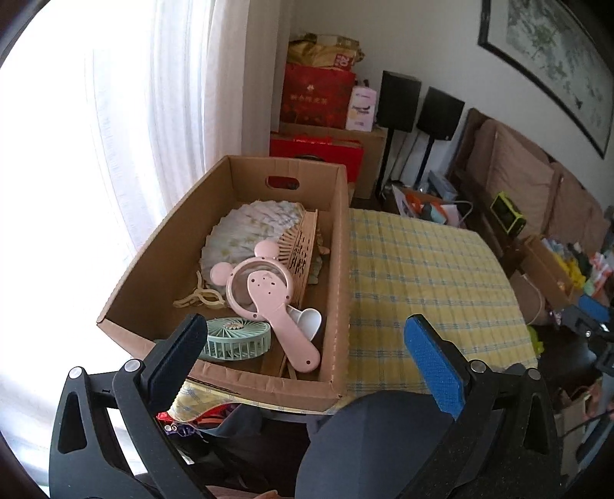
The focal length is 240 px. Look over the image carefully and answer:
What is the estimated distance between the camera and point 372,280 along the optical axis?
0.37 metres

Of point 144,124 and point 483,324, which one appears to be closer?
point 144,124

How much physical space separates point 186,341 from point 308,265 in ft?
0.84

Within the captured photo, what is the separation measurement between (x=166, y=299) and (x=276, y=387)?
0.697 feet

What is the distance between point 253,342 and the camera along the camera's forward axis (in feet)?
0.72

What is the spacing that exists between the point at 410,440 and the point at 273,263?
0.863 feet

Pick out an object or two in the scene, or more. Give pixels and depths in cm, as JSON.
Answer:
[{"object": "cardboard box", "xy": [342, 245], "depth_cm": 26.0}, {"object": "white scoop", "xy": [309, 320], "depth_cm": 25.9}, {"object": "folding paper fan", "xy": [248, 230], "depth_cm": 40.4}, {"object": "yellow plaid cloth", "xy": [418, 276], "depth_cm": 39.0}, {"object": "pink mouse-eared hand fan", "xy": [269, 295], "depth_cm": 27.3}, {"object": "mint mini fan", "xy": [233, 339], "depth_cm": 21.1}]

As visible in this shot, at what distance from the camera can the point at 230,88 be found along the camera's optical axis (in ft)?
1.08

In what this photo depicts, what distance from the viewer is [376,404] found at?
0.20 metres

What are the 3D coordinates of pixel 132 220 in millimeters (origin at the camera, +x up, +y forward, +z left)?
(47, 319, 291)

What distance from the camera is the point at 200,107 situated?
1.006ft

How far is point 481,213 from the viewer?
0.77 m

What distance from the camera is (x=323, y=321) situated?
1.004 feet

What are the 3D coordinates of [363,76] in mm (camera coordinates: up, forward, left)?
(790, 860, -270)

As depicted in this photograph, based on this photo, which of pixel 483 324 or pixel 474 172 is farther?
pixel 474 172

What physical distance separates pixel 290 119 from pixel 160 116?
512mm

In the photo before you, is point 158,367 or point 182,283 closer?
point 158,367

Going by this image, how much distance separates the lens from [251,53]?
0.33 metres
